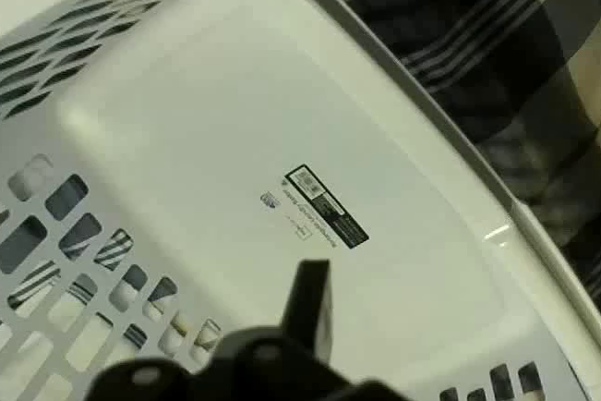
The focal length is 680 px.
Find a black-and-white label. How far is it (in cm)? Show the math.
Location: (301, 177)
Endpoints: (294, 170), (360, 242)
Apparent span = √((360 - 294)² + (242 - 170)²) = 98 px
Real span ≈ 9.8 cm
Depth = focal length · real span / apparent span = 680 · 9.8 / 98 = 68.0 cm
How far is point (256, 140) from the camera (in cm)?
60.2
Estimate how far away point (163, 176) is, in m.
0.63
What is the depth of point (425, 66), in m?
0.56
